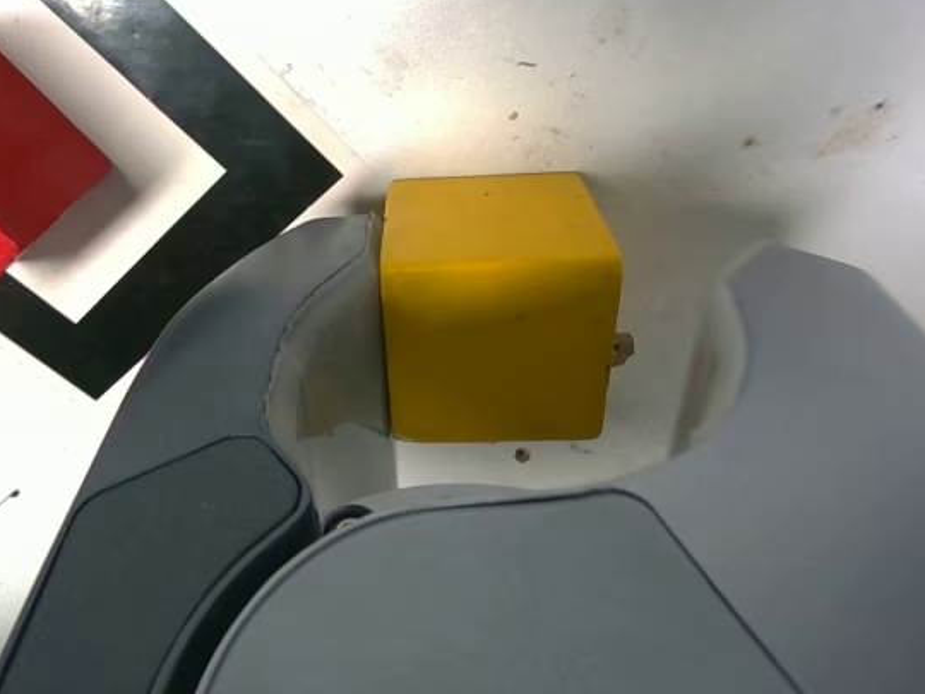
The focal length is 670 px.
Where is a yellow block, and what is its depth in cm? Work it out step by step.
Location: (502, 266)
Opposite edges: (383, 310), (616, 305)
Span in pixels = sqrt((616 - 383)**2 + (310 - 305)**2) = 233 px
True span ~ 3.7 cm
Depth = focal length * true span / span in pixels = 670 * 3.7 / 233 = 10.6 cm
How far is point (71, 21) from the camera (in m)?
0.132
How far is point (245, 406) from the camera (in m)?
0.080
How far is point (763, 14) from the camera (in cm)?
12.4
